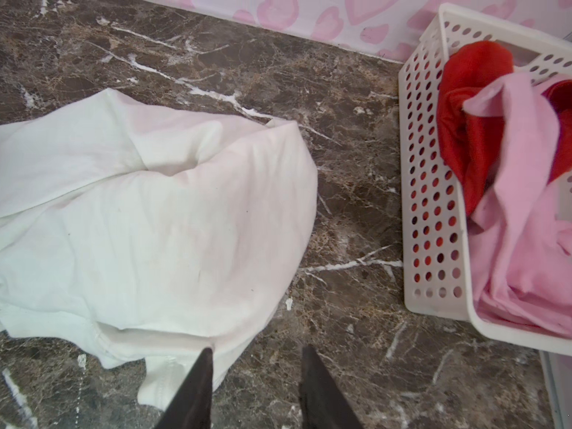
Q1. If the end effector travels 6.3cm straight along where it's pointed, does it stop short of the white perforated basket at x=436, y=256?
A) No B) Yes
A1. B

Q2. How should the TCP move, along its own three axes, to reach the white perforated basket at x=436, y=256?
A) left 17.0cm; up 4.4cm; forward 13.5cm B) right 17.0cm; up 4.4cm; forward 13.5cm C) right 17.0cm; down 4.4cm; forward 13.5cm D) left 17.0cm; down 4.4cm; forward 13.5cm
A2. C

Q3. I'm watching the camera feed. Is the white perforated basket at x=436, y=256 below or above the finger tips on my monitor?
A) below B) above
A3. B

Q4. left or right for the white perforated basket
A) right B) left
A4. A

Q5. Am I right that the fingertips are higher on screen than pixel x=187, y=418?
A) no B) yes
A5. B

